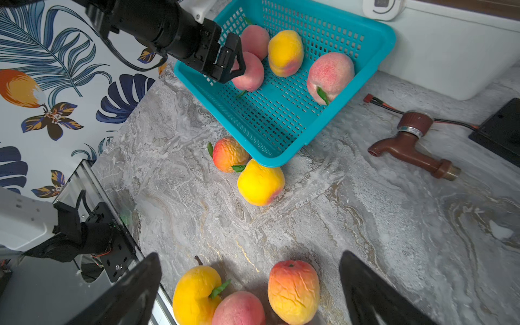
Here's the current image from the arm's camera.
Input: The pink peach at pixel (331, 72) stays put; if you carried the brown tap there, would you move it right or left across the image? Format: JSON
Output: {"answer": "left"}
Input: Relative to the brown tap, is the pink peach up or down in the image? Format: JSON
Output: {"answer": "up"}
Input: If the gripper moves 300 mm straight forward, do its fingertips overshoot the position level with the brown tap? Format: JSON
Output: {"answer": true}
